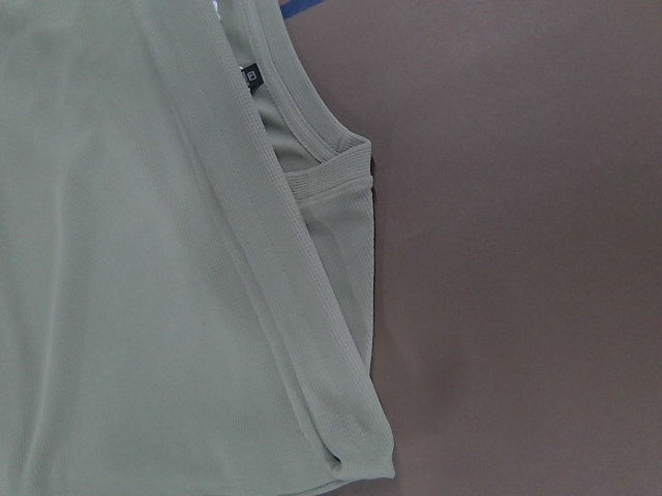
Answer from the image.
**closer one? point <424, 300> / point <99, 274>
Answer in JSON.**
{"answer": "point <424, 300>"}

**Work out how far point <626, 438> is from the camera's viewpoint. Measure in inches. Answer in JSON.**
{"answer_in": 9.7}

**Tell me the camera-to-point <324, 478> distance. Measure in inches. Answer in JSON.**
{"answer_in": 11.3}

